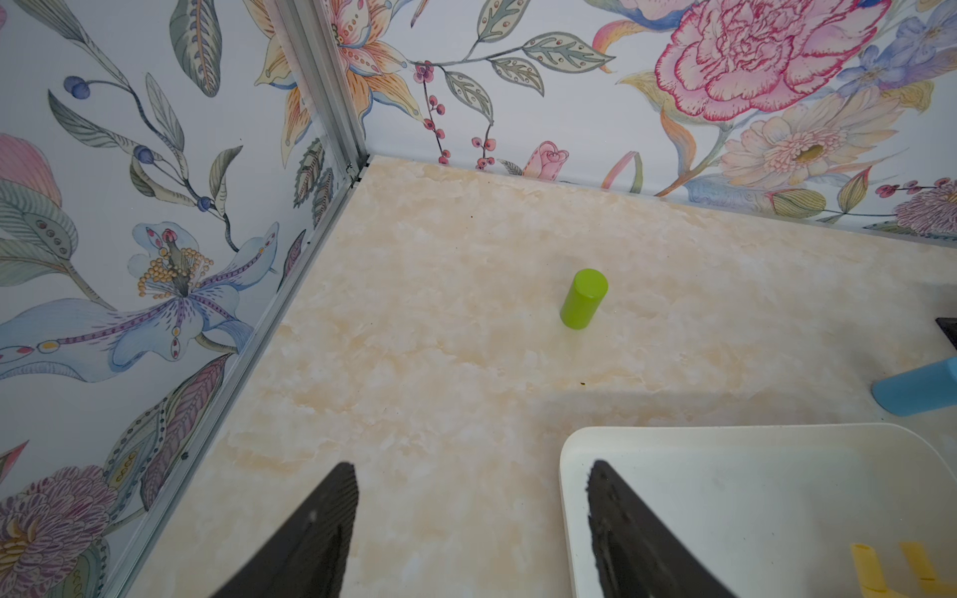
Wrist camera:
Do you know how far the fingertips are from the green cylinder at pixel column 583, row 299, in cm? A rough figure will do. roughly 22 cm
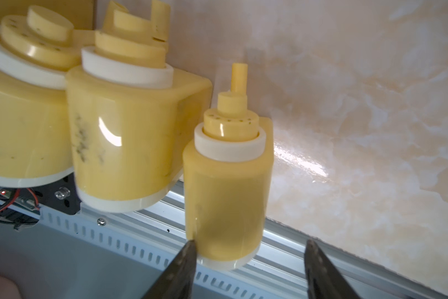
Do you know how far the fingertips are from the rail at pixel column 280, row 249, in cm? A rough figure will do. roughly 13 cm
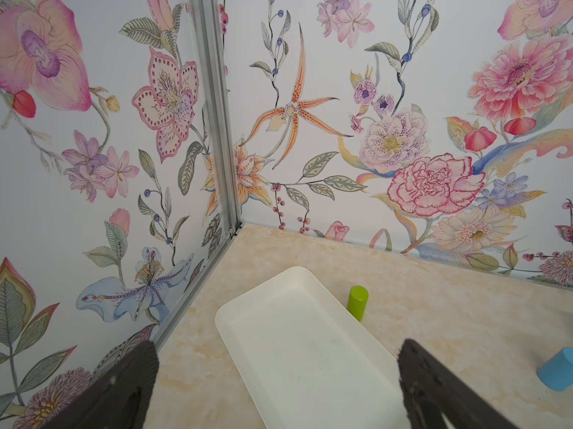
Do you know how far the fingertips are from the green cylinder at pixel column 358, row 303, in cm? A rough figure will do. roughly 34 cm
